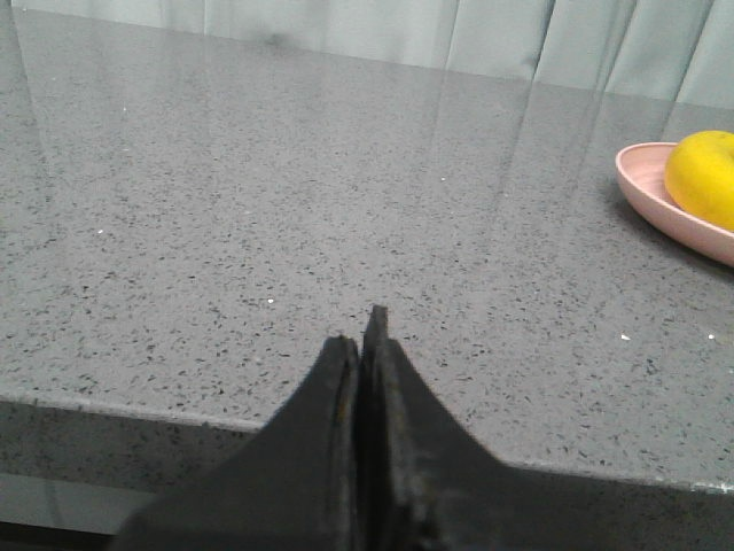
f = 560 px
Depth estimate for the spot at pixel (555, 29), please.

around 71.7 centimeters

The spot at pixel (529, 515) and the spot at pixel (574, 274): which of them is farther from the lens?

the spot at pixel (574, 274)

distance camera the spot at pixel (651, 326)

around 26.6 centimeters

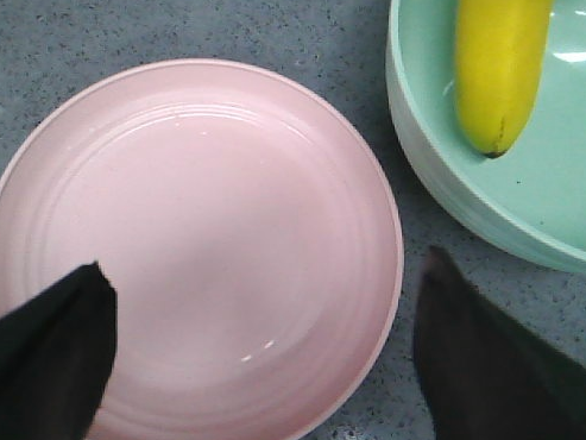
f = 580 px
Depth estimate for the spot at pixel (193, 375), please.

around 28.2 centimeters

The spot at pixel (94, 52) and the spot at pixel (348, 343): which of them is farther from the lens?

the spot at pixel (94, 52)

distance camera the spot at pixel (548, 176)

around 32.5 centimeters

